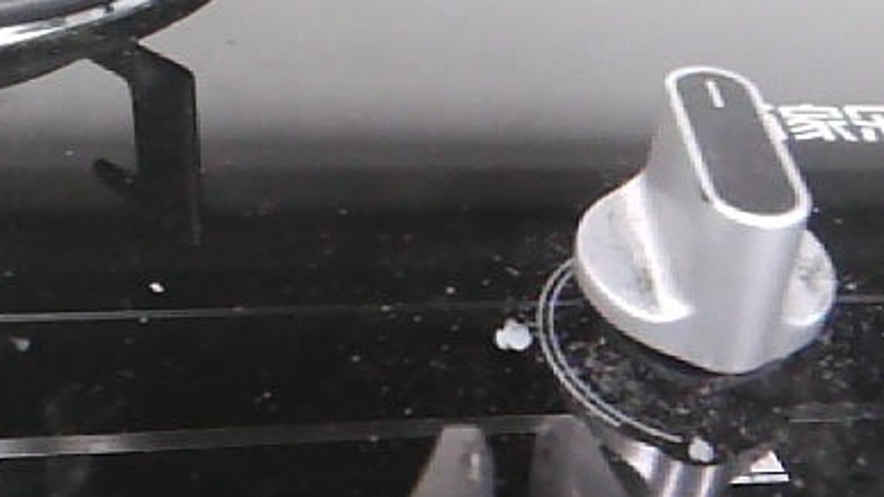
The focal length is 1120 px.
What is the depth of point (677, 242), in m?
0.173
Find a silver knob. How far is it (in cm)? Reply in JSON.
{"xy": [702, 258], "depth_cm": 16.6}
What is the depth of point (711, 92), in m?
0.186
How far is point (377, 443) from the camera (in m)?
0.169
